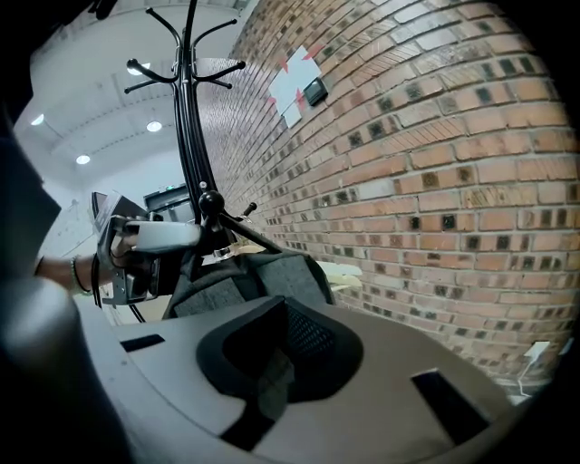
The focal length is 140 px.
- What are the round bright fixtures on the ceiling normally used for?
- They are normally used to light the room.
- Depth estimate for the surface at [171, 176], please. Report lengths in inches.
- 159.4 inches
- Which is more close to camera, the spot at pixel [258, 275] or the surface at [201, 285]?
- The surface at [201, 285]
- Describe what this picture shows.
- A wide-angle view of a room shows a black coat rack beside a brick wall with papers stuck on it, dark grey fabric near the rack's base, part of a person's arm holding a device at the left, and a grey surface with a black fitting in the foreground.
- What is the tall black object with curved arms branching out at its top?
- It is a coat rack.
